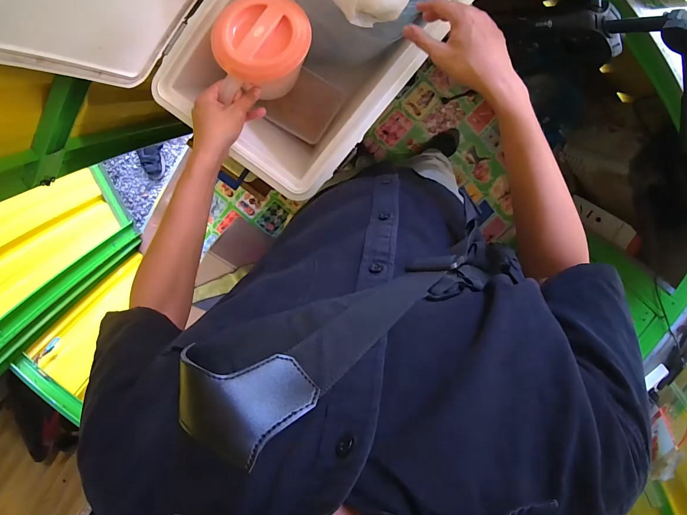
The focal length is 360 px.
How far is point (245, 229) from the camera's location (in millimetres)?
1320

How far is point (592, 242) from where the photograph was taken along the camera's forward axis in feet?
3.19

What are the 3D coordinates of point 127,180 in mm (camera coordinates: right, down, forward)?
(-1024, -353, 1474)

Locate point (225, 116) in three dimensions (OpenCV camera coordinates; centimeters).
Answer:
(-15.1, -18.0, 42.3)

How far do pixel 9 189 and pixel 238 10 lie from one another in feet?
1.70

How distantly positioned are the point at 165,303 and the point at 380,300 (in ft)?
0.93

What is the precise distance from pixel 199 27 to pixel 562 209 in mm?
535

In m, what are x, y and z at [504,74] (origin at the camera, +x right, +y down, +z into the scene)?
(0.172, -0.181, 0.312)

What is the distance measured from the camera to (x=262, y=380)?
0.645ft

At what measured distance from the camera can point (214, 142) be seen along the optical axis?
0.42m

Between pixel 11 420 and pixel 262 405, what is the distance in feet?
9.04

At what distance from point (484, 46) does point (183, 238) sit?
411mm

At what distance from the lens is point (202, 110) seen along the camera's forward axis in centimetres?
42.6

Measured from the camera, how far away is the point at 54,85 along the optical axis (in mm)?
377

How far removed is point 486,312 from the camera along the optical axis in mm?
219

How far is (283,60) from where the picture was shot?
424mm

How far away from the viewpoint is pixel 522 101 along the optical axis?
0.32 m

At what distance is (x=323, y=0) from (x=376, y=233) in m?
0.37
